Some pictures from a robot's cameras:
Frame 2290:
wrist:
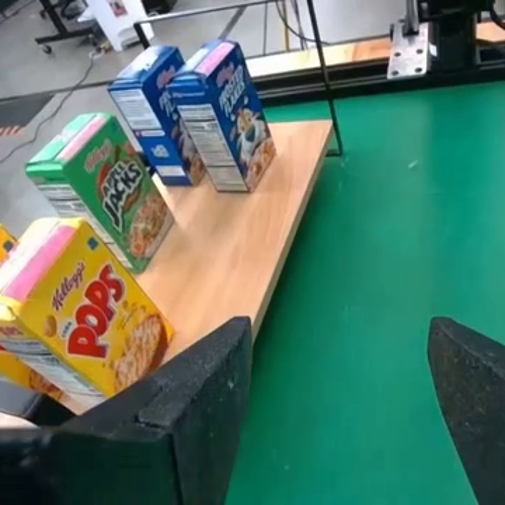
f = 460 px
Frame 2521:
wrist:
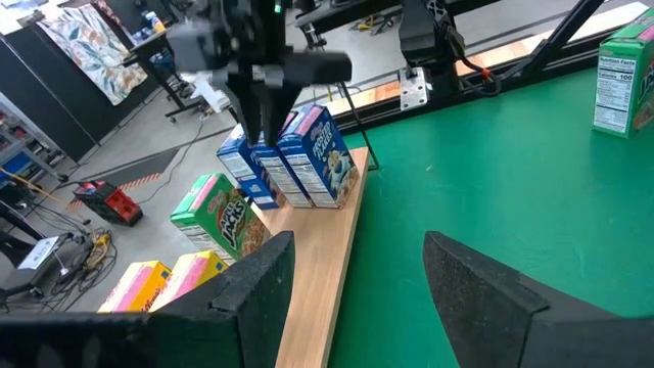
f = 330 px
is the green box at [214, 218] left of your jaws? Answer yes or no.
yes

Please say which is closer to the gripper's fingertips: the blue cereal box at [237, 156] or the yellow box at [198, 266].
the yellow box

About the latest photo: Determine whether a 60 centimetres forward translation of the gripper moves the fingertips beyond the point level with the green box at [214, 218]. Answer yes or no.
yes

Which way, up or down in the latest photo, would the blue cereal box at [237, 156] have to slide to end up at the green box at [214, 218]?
down

